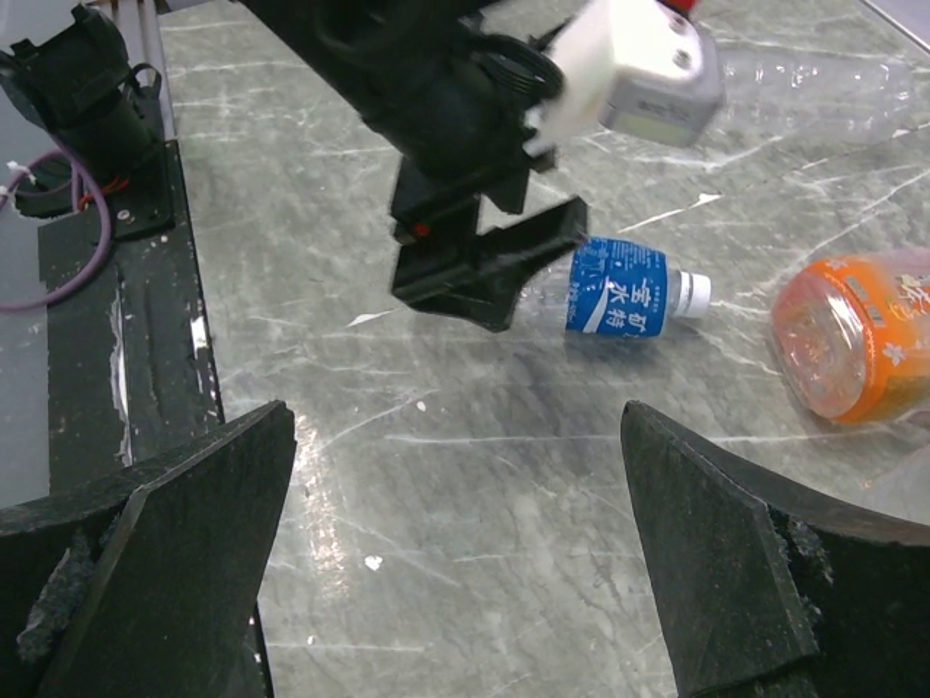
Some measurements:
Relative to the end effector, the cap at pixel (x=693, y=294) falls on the right.
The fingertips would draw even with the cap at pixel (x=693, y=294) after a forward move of 7.6 in.
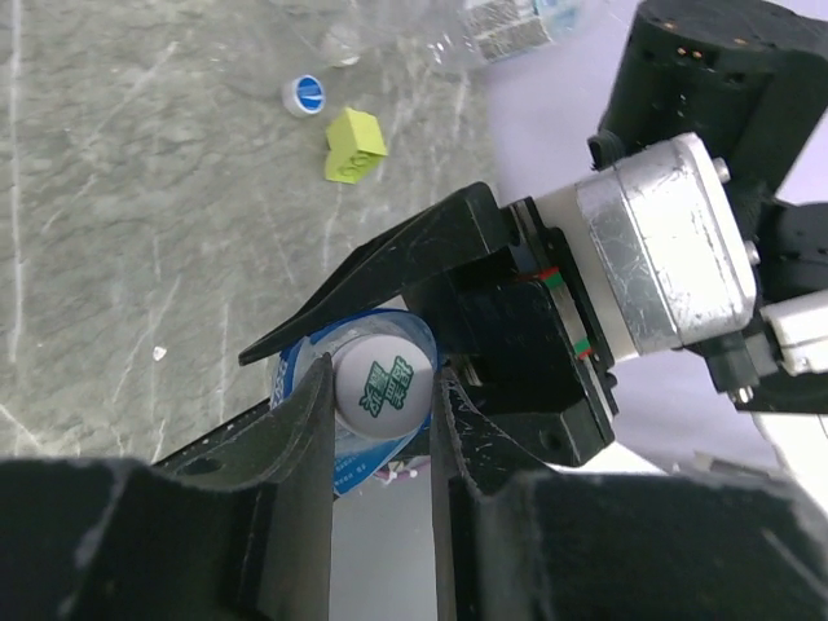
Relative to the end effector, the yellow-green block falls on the left.
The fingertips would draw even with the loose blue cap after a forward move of 11.8 in.
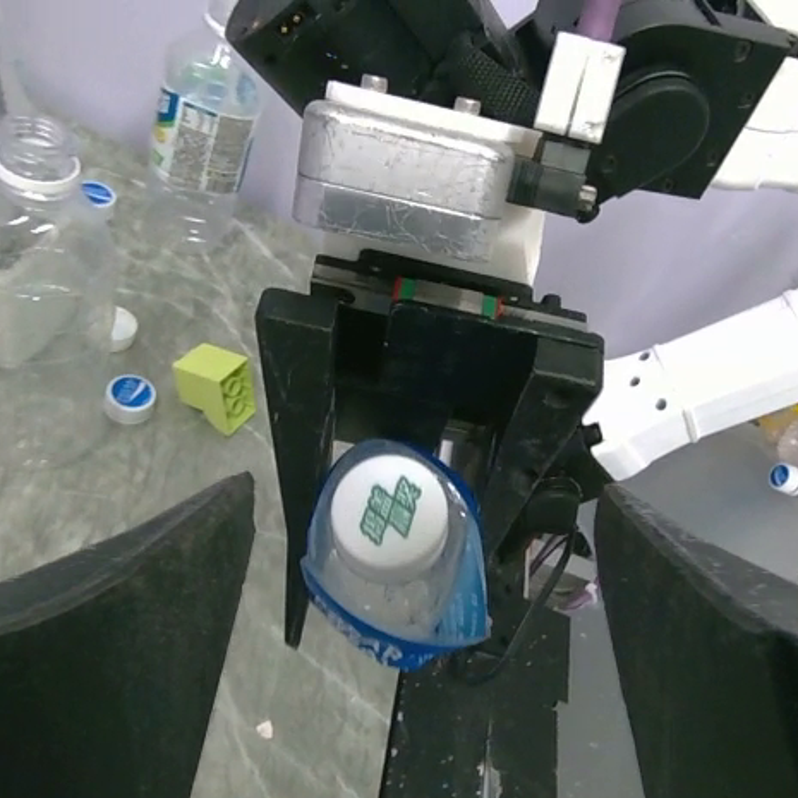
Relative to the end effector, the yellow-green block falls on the left.
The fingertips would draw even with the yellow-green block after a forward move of 8.3 in.
